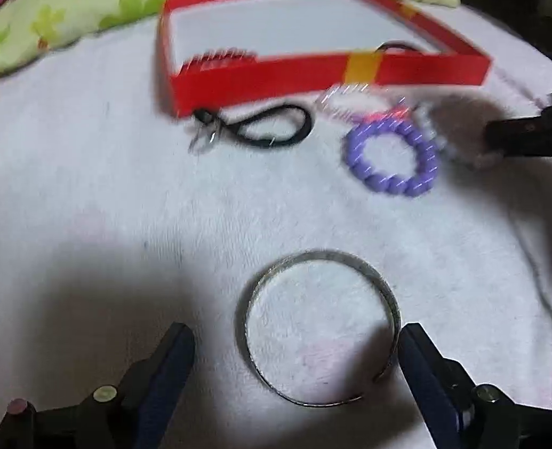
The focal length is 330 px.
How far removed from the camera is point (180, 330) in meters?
0.104

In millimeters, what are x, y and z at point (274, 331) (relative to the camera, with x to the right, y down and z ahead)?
(-1, 41, 122)

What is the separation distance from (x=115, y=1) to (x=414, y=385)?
49.5cm

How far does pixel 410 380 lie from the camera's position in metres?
0.096

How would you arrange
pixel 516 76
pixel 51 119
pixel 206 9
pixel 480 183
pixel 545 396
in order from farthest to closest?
pixel 206 9
pixel 516 76
pixel 51 119
pixel 480 183
pixel 545 396

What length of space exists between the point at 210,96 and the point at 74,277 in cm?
12.8

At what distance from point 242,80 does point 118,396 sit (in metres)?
0.175

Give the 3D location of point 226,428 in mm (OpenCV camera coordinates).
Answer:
(-19, 73, 101)

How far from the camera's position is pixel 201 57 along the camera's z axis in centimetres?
23.1

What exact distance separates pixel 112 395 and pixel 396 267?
119mm

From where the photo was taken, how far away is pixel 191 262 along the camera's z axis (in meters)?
0.139

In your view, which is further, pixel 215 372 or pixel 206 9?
pixel 206 9

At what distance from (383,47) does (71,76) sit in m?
0.305

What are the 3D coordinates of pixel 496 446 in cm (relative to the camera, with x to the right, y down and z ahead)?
(4.8, 4.8, 4.7)

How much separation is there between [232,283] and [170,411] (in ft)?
0.197

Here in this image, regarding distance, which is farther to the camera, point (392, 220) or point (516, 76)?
point (516, 76)

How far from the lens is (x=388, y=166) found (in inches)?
6.60

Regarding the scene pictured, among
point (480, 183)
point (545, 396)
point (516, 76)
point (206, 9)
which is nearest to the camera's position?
point (545, 396)

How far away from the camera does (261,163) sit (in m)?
0.170

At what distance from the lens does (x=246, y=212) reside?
15.3 centimetres

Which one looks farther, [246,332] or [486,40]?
[486,40]

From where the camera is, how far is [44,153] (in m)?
0.188

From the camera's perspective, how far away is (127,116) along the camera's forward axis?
20.7 cm
